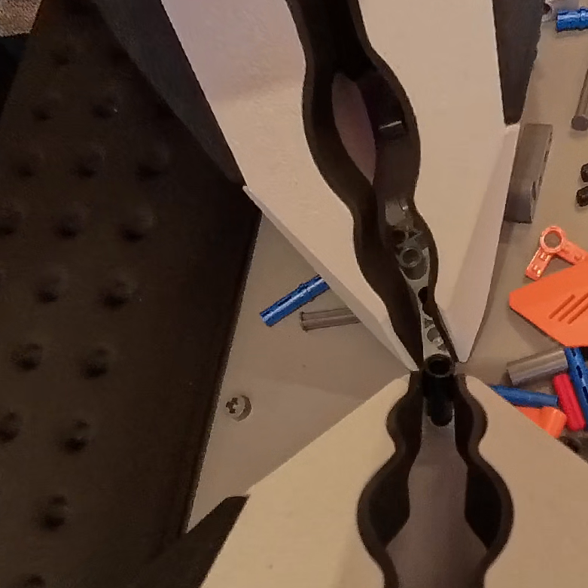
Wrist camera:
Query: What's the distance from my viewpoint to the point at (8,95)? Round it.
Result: I'd estimate 26 centimeters.
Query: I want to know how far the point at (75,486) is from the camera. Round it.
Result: About 18 centimeters.
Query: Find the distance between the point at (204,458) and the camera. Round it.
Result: That's 19 centimeters.
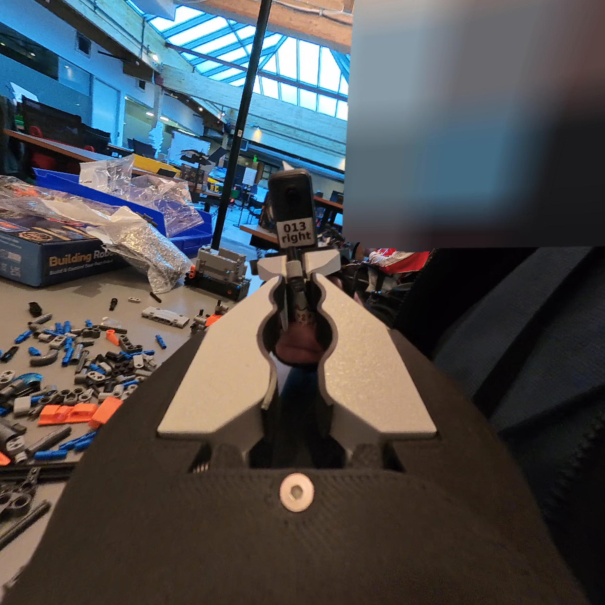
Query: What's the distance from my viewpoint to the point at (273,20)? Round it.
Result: I'd estimate 333 centimeters.
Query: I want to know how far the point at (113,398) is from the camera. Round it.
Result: About 21 centimeters.
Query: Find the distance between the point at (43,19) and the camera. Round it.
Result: That's 487 centimeters.
